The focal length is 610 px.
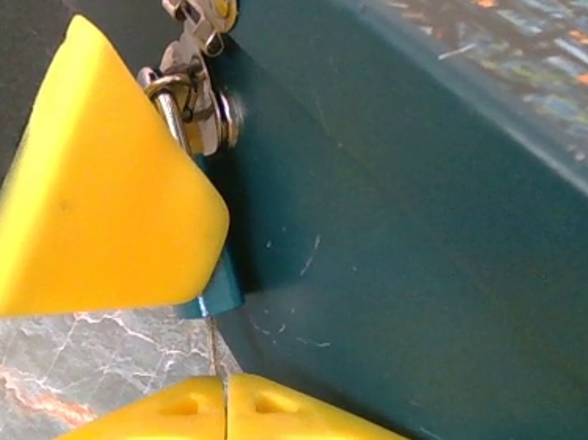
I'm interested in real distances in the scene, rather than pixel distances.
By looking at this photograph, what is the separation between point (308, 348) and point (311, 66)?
44 mm

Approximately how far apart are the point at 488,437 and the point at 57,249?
0.159 feet

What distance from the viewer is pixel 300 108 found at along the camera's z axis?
0.073 m

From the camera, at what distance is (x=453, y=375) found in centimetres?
6.7

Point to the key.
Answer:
(215,329)

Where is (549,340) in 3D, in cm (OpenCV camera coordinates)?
(2.1, 1.0, 5.3)

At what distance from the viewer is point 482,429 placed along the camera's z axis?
0.066m

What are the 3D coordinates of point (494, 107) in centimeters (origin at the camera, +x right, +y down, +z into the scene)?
(1.5, -0.9, 4.9)

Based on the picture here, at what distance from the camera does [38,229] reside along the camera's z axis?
61 millimetres

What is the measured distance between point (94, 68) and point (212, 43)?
20 mm

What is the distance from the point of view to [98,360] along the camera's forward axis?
193 millimetres

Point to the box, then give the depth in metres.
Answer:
[427,198], 0.057 metres

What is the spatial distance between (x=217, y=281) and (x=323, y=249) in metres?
0.020

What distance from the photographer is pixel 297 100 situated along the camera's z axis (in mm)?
69

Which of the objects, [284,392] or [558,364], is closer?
[558,364]

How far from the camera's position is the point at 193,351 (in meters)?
0.187

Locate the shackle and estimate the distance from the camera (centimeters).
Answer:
(168, 93), 8.7 centimeters

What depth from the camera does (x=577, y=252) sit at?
0.047 m

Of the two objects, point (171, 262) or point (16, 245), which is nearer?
point (16, 245)
